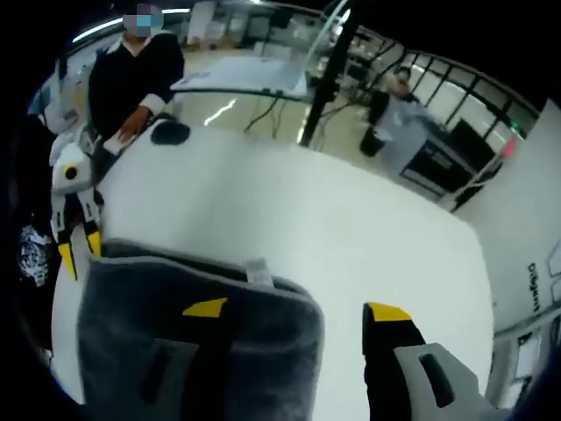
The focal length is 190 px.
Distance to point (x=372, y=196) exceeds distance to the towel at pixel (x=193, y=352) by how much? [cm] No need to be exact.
32 cm
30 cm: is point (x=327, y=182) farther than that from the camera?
yes
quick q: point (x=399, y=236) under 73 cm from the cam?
yes
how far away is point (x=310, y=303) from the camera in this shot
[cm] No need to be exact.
22 cm
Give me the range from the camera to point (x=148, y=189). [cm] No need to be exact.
24 cm
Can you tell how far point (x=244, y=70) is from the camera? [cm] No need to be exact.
29 cm
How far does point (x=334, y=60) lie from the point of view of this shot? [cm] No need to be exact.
33 cm
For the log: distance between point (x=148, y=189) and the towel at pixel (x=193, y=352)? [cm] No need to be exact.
30 cm
